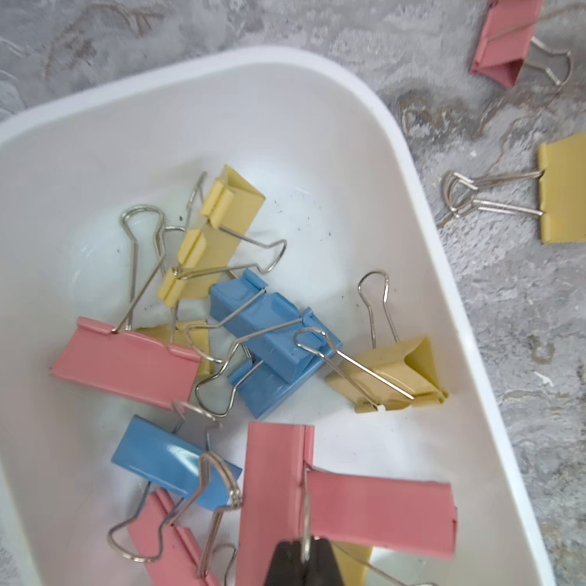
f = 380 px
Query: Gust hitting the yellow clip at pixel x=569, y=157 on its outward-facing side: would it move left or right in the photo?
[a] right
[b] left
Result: b
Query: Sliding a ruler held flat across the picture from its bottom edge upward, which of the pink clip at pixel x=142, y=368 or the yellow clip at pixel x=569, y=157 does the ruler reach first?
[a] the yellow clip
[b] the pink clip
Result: b
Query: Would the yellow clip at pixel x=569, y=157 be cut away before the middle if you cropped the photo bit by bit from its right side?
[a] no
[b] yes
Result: b
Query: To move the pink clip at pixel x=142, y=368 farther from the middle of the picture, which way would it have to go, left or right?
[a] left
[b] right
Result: a
